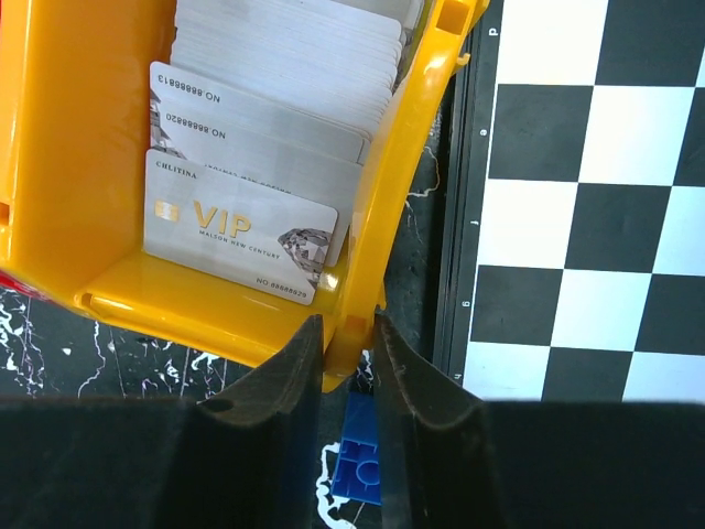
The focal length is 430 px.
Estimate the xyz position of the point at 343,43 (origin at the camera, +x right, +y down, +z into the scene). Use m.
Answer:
(-0.004, -0.083, 0.158)

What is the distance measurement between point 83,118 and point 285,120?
0.224 feet

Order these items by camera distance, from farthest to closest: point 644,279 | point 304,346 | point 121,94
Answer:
1. point 644,279
2. point 121,94
3. point 304,346

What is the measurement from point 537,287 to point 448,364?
2.03 inches

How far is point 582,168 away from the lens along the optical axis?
168mm

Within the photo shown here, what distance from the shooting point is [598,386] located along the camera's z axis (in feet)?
0.632

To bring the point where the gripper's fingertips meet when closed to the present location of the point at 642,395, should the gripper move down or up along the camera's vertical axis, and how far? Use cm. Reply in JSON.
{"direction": "down", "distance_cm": 3.7}

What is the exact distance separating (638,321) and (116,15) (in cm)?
22.9

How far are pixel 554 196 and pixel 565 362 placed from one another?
74 mm

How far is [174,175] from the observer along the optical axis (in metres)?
0.184

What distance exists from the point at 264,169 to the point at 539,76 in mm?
112

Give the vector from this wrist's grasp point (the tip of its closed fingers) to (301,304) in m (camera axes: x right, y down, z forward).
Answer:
(-0.023, -0.003, 0.059)

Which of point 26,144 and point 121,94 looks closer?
point 26,144

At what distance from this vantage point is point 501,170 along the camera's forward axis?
0.561ft

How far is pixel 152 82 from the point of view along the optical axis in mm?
164

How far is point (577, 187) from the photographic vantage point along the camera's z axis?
170 mm

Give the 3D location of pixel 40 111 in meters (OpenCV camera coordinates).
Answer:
(-0.091, -0.046, 0.124)

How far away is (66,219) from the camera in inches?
5.87

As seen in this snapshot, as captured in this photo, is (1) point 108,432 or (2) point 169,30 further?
(2) point 169,30

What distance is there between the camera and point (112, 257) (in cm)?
18.5

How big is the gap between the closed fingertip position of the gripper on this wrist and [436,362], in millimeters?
65

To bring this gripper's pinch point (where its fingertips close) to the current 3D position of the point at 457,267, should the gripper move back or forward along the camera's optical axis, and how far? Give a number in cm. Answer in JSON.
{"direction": "forward", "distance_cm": 3.4}

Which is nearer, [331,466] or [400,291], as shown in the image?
[400,291]

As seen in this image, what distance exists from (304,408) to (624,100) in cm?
16.2

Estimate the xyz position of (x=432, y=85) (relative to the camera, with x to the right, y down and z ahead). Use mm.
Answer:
(20, -47, 110)

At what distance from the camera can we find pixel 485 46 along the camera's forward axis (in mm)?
160

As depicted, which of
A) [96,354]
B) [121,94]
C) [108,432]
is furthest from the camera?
[96,354]
